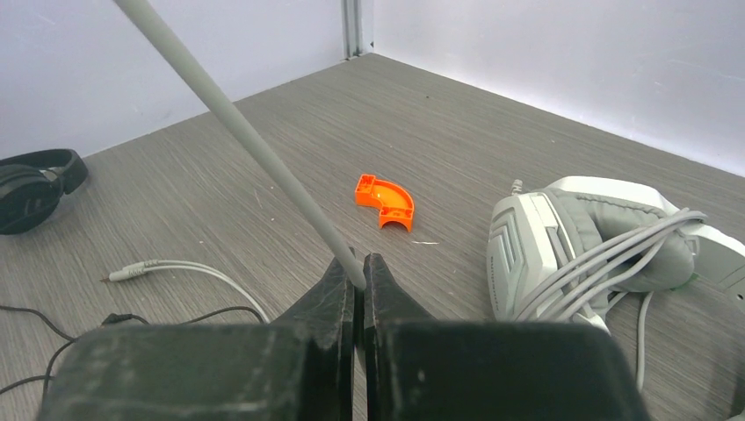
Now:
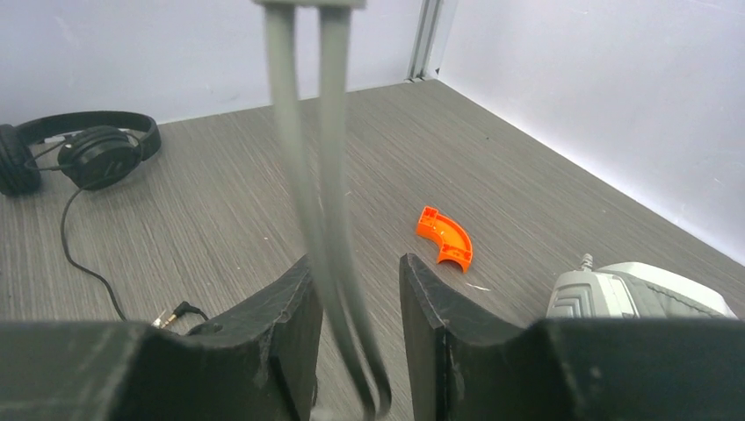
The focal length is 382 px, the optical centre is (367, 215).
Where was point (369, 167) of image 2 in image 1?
[306, 150]
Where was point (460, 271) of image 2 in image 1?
[405, 230]
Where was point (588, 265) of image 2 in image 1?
[517, 190]
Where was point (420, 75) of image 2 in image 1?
[357, 53]
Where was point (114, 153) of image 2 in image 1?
[27, 191]
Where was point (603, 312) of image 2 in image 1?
[527, 232]
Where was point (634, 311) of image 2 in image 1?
[558, 223]
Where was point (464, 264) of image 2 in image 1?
[406, 222]
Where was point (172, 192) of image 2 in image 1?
[102, 218]
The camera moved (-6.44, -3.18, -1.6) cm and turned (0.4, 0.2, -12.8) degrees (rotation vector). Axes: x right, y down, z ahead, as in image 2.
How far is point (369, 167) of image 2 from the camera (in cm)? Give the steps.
Match in image 1: (306, 150)
Lens distortion: small
Corrected for the turn = (306, 150) rotated by (-0.4, -0.2, 12.8) degrees = (320, 141)
Parallax in x = 320 - 369 = -49 px
Pixels from centre = 320 - 367 = -47 px
Depth = (focal length * move right - pixels from centre * move ahead) / parallax = (382 * (-6.44) - (-47) * (-1.6)) / (-49) = (-2460.08 - 75.2) / (-49) = -2535.28 / (-49) = 51.7 cm
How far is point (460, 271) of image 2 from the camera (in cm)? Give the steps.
Match in image 1: (405, 230)
Lens distortion: small
Corrected for the turn = (405, 230) rotated by (-0.4, -0.2, 12.8) degrees = (399, 241)
Parallax in x = 399 - 460 = -61 px
Pixels from centre = 399 - 367 = 32 px
Depth = (focal length * move right - pixels from centre * move ahead) / parallax = (382 * (-6.44) - 32 * (-1.6)) / (-61) = (-2460.08 - (-51.2)) / (-61) = -2408.88 / (-61) = 39.5 cm
